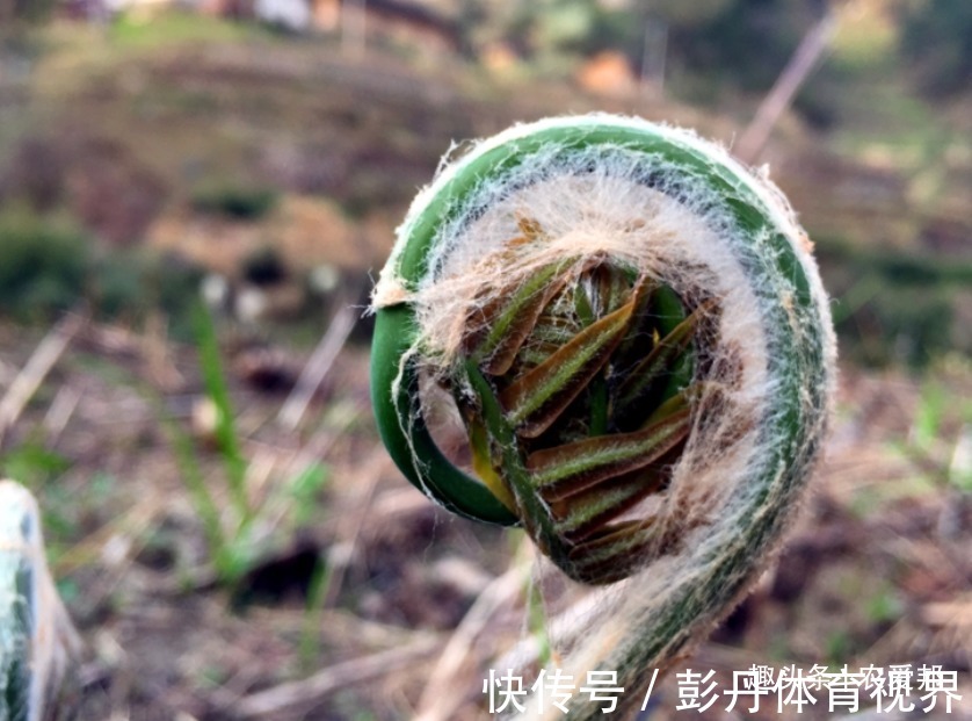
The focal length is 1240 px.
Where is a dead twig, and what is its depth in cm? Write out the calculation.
Pixel: (785, 88)
Opposite edges: (740, 159), (834, 13)
Size in pixels = √((834 − 740)² + (159 − 13)²) = 174 px
Real size ≈ 20.0 cm
Depth = focal length × real size ÷ size in pixels = 1240 × 20.0 ÷ 174 = 142.5 cm
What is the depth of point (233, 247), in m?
2.117
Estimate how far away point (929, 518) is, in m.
1.462
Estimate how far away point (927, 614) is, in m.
1.292
